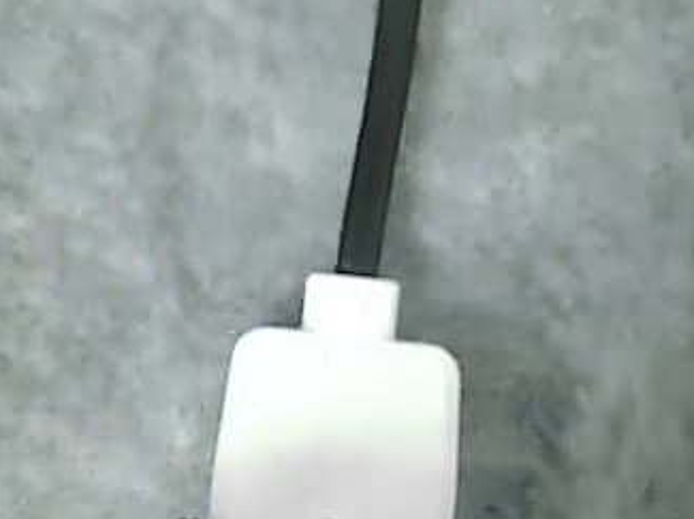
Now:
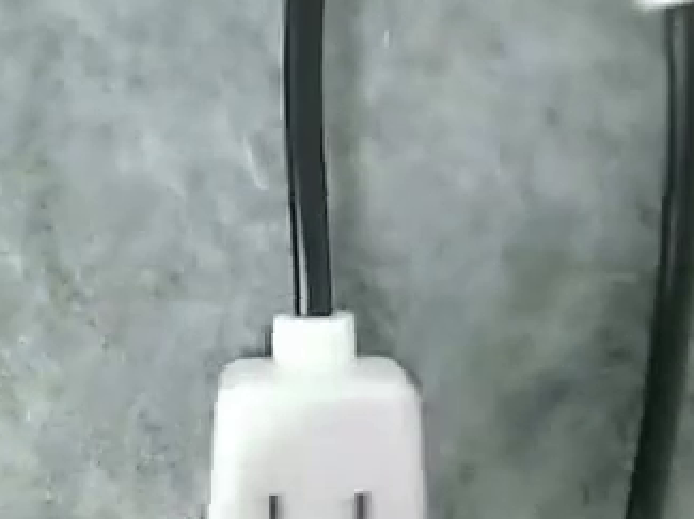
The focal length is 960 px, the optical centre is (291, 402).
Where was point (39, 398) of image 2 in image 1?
[165, 417]
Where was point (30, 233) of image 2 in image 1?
[158, 233]
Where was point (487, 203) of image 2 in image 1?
[668, 184]
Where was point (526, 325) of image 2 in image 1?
out of view
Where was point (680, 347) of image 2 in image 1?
out of view
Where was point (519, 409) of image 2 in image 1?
out of view
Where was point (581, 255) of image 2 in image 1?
out of view
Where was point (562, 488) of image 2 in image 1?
out of view
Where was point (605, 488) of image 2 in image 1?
out of view
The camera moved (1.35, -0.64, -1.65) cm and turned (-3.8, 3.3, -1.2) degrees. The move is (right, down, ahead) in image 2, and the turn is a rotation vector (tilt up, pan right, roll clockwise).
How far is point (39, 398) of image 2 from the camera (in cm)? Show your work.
Same point in image 1: (165, 417)
Lens distortion: small
Without the rotation = (165, 417) rotated by (3.8, -3.3, 1.2) degrees = (108, 350)
Parallax in x = 108 - 39 = 69 px
Pixels from centre = 108 - 291 = -183 px
Depth = (focal length * move right - pixels from centre * move ahead) / parallax = (960 * 1.35 - (-183) * (-1.65)) / 69 = (1296 - 301.95) / 69 = 994.05 / 69 = 14.4 cm
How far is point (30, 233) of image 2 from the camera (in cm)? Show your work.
Same point in image 1: (158, 233)
Lens distortion: small
Without the rotation = (158, 233) rotated by (3.8, -3.3, 1.2) degrees = (103, 161)
Parallax in x = 103 - 30 = 73 px
Pixels from centre = 103 - 291 = -188 px
Depth = (focal length * move right - pixels from centre * move ahead) / parallax = (960 * 1.35 - (-188) * (-1.65)) / 73 = (1296 - 310.2) / 73 = 985.8 / 73 = 13.5 cm
